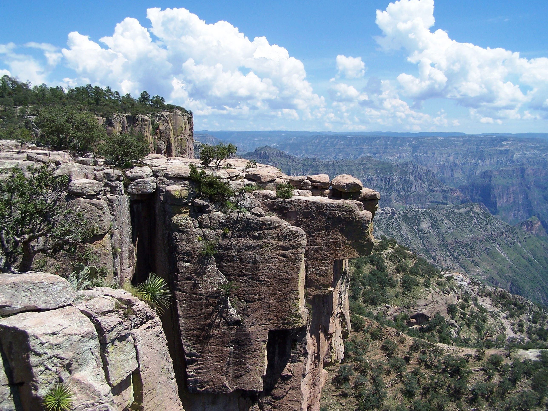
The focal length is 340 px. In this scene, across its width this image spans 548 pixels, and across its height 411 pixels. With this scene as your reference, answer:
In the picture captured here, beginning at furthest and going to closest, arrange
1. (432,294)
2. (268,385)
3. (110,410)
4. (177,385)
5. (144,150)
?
(432,294)
(144,150)
(268,385)
(177,385)
(110,410)

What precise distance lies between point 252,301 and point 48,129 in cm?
2330

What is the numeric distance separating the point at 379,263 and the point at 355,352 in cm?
2420

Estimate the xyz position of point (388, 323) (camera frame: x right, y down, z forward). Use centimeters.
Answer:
(1285, 1323, 3812)

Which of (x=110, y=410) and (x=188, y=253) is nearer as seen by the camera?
(x=110, y=410)

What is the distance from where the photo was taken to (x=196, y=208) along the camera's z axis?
16.4 meters

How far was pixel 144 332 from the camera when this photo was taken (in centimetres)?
1209

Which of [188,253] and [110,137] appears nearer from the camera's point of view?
[188,253]

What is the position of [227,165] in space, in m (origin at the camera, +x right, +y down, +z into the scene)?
(-2.85, -2.47, 21.00)

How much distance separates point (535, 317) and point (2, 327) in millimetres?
78200

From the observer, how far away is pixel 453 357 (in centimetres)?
2834

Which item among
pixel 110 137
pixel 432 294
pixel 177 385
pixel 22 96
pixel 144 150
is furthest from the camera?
pixel 22 96

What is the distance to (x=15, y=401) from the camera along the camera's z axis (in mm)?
8633

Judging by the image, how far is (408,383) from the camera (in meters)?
26.0

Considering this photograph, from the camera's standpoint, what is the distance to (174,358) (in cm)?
1689

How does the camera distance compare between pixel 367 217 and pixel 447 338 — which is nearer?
pixel 367 217

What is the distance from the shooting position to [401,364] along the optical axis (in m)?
27.6

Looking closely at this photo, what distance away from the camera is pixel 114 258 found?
52.6 feet

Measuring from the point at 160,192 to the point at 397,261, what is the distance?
46.4 metres

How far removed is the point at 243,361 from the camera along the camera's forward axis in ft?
54.9

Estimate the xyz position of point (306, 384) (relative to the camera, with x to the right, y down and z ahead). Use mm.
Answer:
(1901, 10397, 19750)

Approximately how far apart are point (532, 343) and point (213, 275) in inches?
2010

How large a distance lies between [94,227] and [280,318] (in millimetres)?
9661
